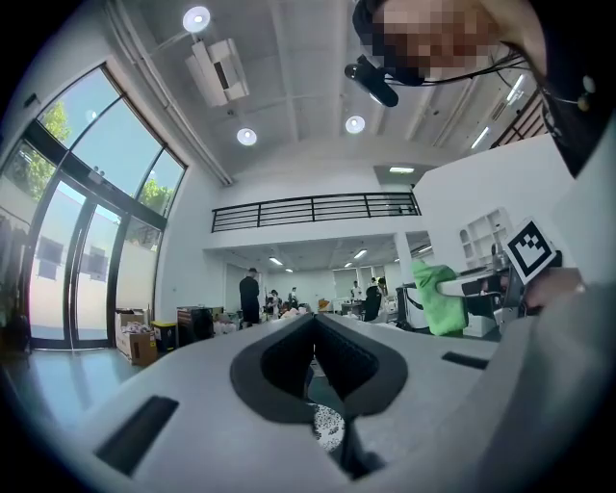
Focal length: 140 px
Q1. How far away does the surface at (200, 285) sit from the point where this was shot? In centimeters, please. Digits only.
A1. 319

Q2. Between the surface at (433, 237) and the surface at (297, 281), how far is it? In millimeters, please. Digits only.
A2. 5917

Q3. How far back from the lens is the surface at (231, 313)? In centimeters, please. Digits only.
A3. 407

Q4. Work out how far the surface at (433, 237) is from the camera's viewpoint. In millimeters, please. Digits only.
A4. 2972

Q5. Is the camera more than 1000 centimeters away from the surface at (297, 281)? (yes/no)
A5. no

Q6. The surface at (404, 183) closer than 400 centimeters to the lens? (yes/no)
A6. no

